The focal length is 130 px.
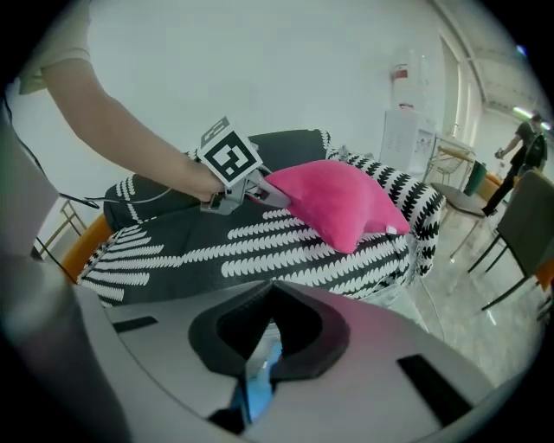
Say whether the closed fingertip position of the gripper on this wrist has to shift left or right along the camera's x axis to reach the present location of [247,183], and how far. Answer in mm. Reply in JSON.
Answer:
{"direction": "left", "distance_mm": 35}

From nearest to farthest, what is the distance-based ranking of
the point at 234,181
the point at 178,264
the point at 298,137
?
1. the point at 234,181
2. the point at 178,264
3. the point at 298,137

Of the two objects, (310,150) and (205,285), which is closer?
(205,285)

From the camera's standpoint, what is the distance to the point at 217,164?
16.0cm

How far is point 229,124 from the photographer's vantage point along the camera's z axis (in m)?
0.136

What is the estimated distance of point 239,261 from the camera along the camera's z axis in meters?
0.349

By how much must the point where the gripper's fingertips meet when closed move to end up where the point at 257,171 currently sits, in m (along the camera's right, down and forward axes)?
(-0.022, -0.128, 0.105)

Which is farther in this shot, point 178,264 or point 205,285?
point 178,264

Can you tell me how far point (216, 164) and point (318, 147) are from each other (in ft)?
2.264

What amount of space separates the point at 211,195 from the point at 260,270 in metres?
0.221

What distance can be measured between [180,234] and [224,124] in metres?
0.503

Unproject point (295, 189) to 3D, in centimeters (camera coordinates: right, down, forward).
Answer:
(3.8, -5.0, 23.4)

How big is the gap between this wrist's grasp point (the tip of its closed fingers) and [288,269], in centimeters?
23.7

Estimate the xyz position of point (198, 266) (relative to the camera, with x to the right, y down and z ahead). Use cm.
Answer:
(-22.6, 14.8, 34.7)

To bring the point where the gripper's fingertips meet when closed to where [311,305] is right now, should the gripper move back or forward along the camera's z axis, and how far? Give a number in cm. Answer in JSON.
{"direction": "back", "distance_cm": 4.1}

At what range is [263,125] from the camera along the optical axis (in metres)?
0.636

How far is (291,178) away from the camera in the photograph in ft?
0.779

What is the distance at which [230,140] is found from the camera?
14.6cm

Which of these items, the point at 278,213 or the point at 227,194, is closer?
the point at 227,194

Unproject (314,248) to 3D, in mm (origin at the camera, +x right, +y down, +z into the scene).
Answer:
(114, 92, 360)

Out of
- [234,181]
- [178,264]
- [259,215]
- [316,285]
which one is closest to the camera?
[234,181]

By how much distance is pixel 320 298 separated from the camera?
0.074 m

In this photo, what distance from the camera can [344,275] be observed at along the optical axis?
0.302m

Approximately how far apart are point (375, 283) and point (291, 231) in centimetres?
30.7

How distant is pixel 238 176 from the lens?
17.8 cm

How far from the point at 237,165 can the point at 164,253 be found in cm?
47.2

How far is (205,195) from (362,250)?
1.364 ft
